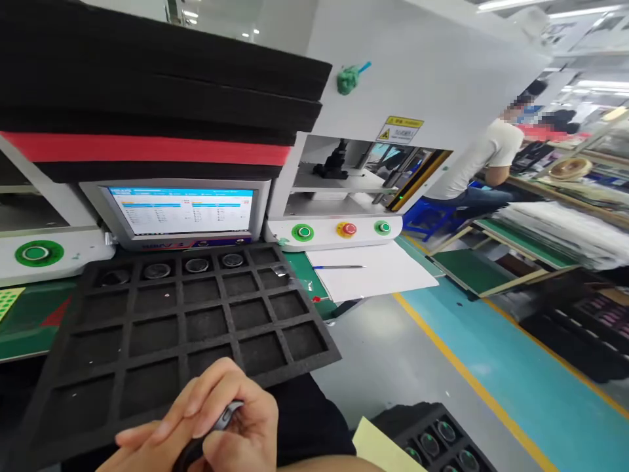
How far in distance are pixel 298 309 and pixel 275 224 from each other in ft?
0.81

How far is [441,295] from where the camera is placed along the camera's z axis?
1.43m

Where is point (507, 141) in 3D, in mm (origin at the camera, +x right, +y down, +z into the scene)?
(952, -630, 1227)

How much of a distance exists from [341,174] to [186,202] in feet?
1.34

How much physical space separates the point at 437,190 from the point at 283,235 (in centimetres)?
141.2

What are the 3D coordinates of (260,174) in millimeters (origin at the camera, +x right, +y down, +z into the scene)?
(-94, -139, 347)

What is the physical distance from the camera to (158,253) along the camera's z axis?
390 millimetres

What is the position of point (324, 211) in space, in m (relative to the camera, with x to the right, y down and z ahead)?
(0.023, -0.092, 0.601)

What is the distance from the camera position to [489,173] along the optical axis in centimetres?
146.1

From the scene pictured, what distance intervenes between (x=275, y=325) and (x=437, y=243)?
2010mm

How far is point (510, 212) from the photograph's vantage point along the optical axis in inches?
54.66

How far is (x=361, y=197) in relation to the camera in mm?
688

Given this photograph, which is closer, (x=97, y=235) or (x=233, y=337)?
(x=233, y=337)

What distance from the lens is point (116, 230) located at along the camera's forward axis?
1.078 ft

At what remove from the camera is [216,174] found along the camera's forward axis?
1.008 feet

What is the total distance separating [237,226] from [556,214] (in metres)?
1.78

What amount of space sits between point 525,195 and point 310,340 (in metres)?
2.63

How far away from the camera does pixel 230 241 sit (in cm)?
45.6

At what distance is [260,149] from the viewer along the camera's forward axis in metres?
0.29
